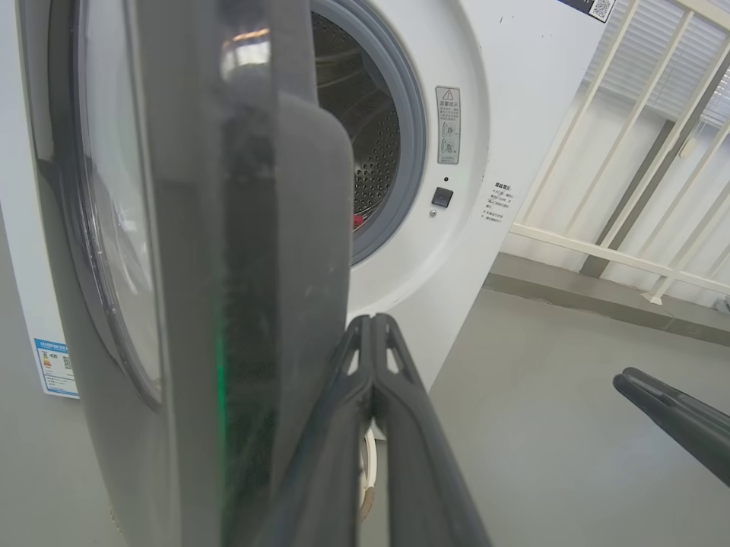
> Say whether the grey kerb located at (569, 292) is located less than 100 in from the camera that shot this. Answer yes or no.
yes
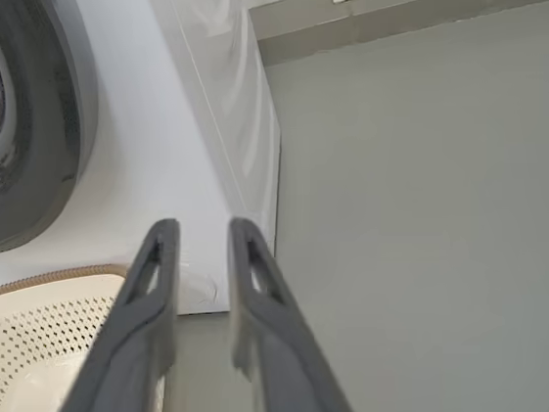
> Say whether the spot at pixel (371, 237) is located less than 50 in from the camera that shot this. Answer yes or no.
yes
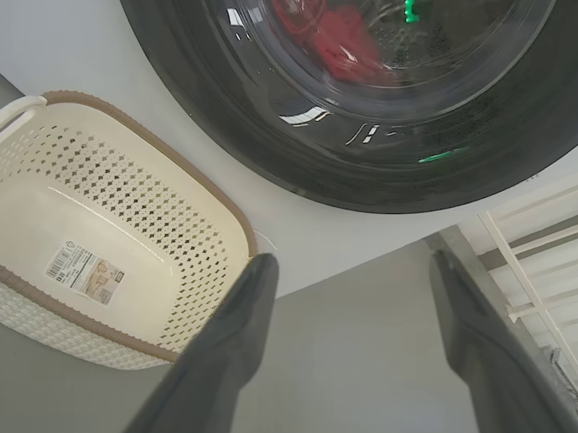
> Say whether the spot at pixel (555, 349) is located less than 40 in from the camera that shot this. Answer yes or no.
no
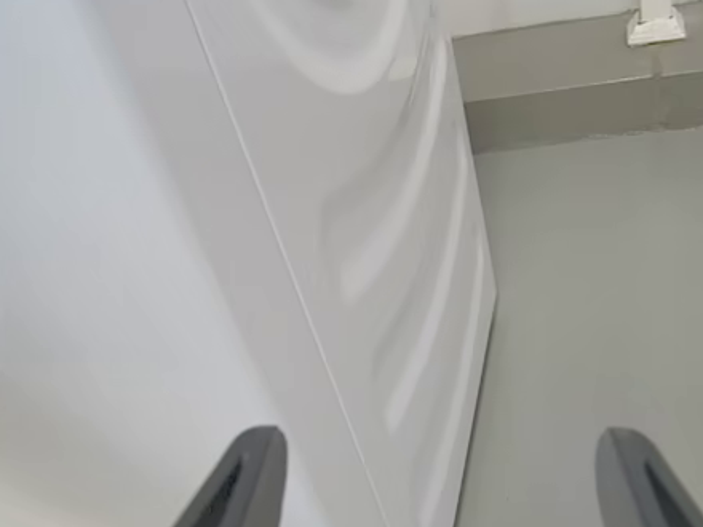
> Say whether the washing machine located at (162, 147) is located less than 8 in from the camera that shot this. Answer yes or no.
no
